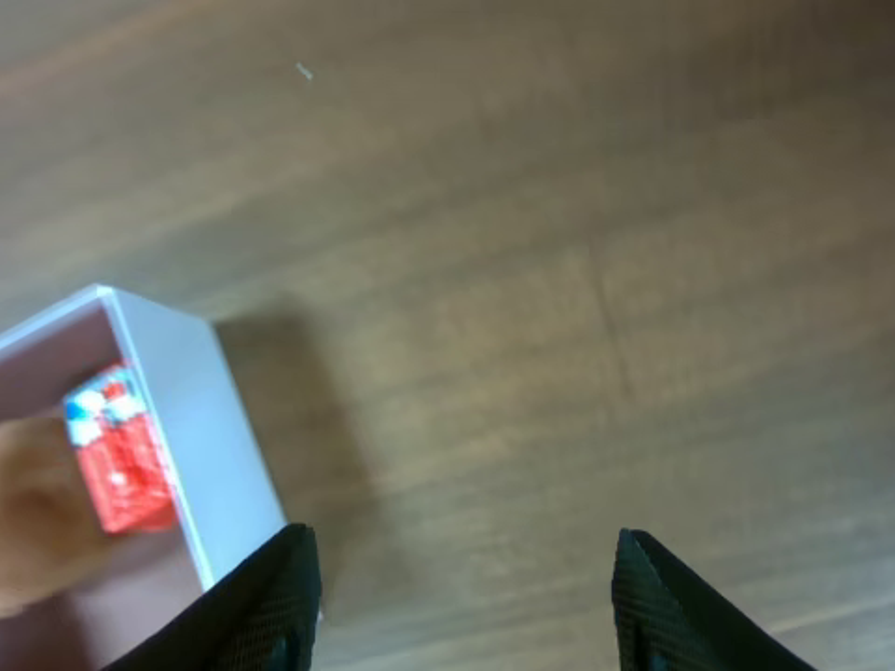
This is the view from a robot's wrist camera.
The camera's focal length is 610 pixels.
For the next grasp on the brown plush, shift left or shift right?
left
